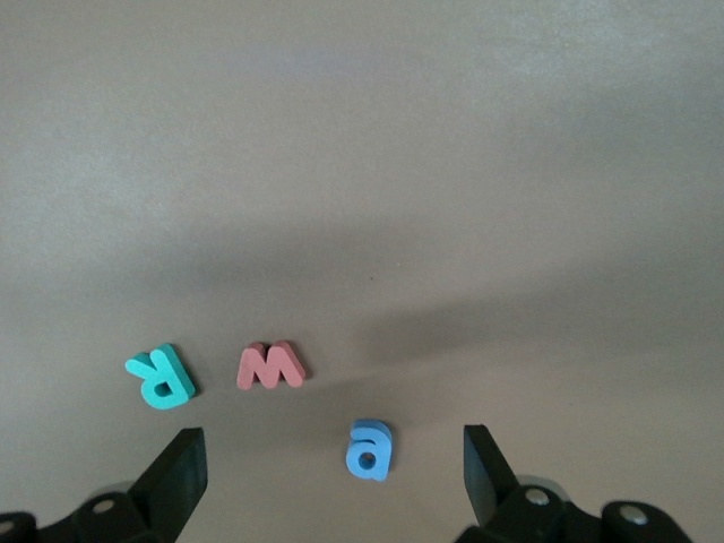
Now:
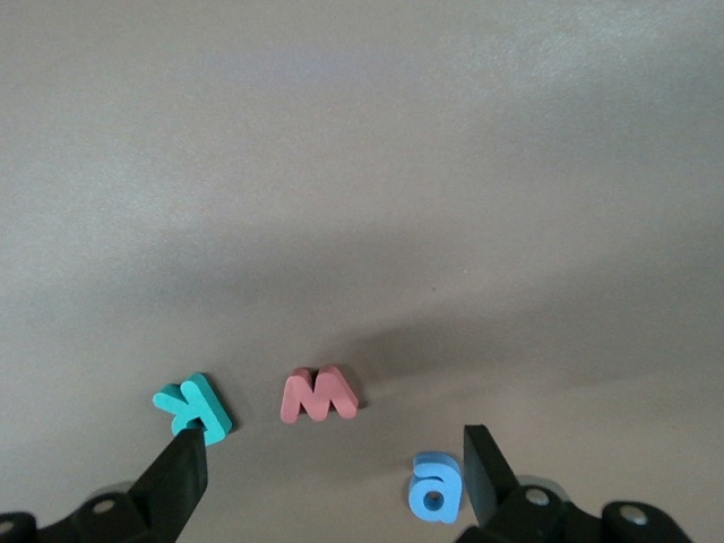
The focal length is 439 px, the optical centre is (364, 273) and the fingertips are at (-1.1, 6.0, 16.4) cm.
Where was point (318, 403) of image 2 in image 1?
[270, 373]
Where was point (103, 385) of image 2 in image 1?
[81, 351]
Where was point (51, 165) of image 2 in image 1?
[40, 155]
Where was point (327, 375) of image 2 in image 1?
[278, 349]
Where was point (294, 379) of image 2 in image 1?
[249, 351]
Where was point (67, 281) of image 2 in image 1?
[51, 257]
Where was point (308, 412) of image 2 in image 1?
[261, 380]
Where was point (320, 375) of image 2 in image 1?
[272, 348]
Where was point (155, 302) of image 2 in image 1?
[130, 280]
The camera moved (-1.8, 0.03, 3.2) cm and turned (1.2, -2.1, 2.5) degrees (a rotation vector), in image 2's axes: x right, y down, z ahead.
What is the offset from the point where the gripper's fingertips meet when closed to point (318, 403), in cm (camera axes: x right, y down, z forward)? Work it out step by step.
Same point in image 1: (270, 373)
Lens distortion: small
Without the rotation = (270, 373) rotated by (-1.2, 2.1, -2.5) degrees = (291, 386)
Disparity in x = 291 - 318 = -27 px
Pixels from centre = 291 - 364 = -73 px
Depth = (focal length · move right - pixels from centre · move ahead) / disparity = (439 · (-1.8) - (-73) · 3.2) / (-27) = (-790.2 - (-233.6)) / (-27) = -556.6 / (-27) = 20.6 cm
Right of the camera = (x - centre x) · depth / focal length = (318 - 364) · 20.6 / 439 = -2.2 cm
Down from the camera = (y - centre y) · depth / focal length = (403 - 273) · 20.6 / 439 = 6.1 cm
From the fingertips = (right, down, depth) - fingertips = (-2.2, 6.1, 20.6) - (-1.1, 6.0, 16.4) = (-1.1, 0.1, 4.2) cm
Is that point where the fingertips would close? no
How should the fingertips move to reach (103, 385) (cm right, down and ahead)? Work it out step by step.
Same point in image 1: (81, 351)
Lens distortion: small, but there's too little parallax to triangulate reliably
Estimated depth ≈ 21.5 cm
Right of the camera = (x - centre x) · depth / focal length = (103 - 364) · 21.5 / 439 = -12.8 cm
Down from the camera = (y - centre y) · depth / focal length = (385 - 273) · 21.5 / 439 = 5.5 cm
From the fingertips = (right, down, depth) - fingertips = (-12.8, 5.5, 21.5) - (-1.1, 6.0, 16.4) = (-11.7, -0.5, 5.1) cm
Is that point where the fingertips would close? no
